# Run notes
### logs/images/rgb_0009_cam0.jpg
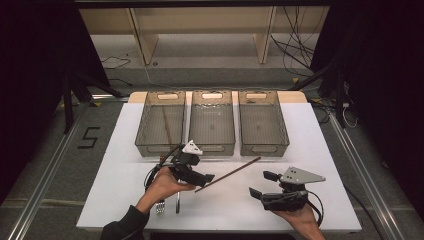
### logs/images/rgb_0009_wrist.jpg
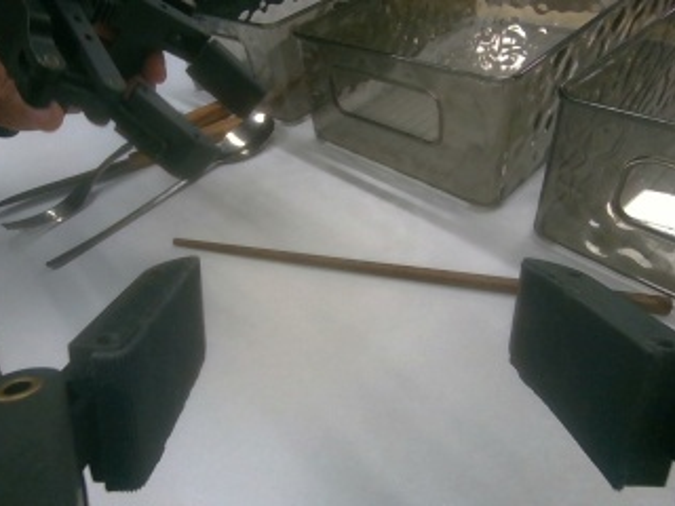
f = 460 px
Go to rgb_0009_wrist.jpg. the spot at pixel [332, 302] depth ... 23 centimeters.
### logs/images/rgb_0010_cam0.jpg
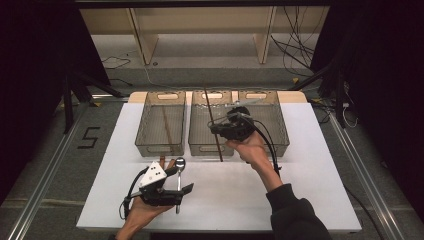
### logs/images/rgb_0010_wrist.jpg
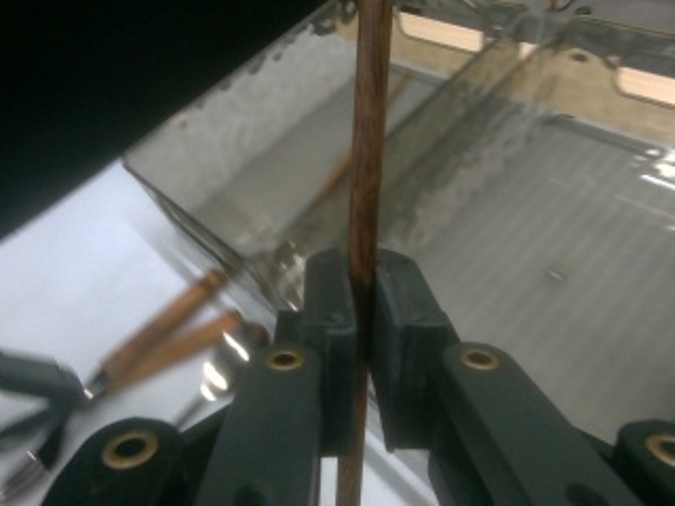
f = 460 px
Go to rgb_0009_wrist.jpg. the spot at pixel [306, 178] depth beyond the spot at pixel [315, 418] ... 12 centimeters.
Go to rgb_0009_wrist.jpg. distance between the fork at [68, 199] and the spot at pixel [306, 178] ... 17 centimeters.
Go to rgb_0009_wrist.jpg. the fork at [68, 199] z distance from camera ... 32 centimeters.
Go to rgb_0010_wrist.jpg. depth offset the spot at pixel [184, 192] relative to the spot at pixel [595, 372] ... 12 centimeters.
